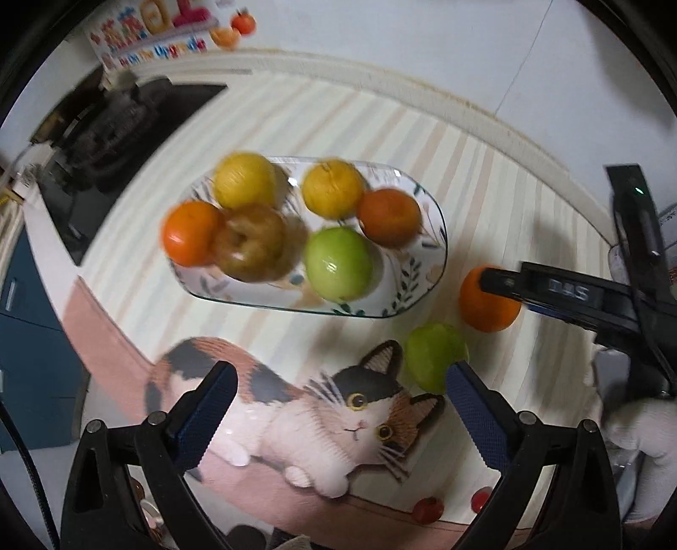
Is the spot at 128,361 nearer the camera than the spot at 149,202, or is it the reverse? The spot at 128,361.
Along the viewing direction, how far away is the spot at 274,283? 23.1 cm.
Which is nearer in depth, the spot at 191,231 or the spot at 175,310? The spot at 191,231.
Find the distance between the spot at 303,470 and the camera. 19.5 cm.
